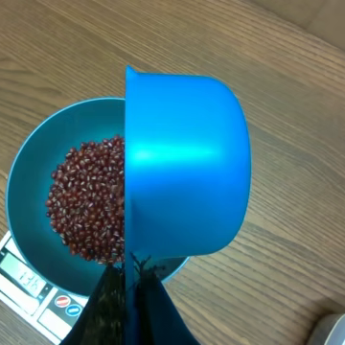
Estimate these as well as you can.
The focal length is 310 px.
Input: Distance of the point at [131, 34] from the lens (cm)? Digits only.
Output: 40.6
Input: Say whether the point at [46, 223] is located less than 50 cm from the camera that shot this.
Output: yes
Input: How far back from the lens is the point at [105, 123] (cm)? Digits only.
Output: 30.2
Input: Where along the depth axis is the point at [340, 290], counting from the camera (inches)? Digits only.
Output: 14.2
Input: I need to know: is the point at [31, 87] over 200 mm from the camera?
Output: yes
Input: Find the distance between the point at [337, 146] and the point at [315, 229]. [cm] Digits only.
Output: 10.8
